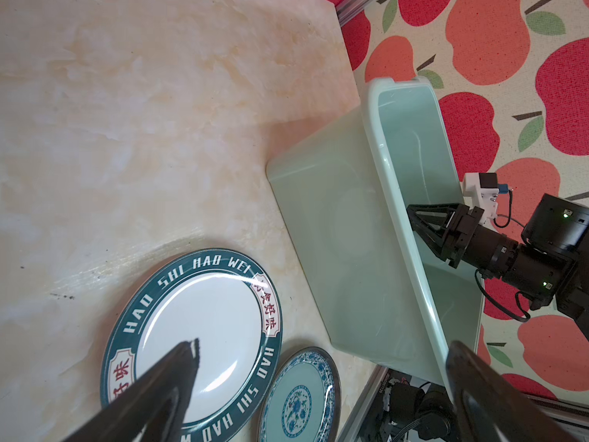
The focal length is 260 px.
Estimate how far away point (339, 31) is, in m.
0.61
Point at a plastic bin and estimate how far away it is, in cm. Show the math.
Position in the image: (399, 304)
Edges: (345, 114), (419, 377)
Size in the image = √((419 − 345)² + (377 − 114)²) = 273 px
Actual size ≈ 30.0 cm
Distance = focal length × actual size / size in the image = 260 × 30.0 / 273 = 28.6 cm
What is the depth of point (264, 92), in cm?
39.8
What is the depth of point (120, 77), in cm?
25.6
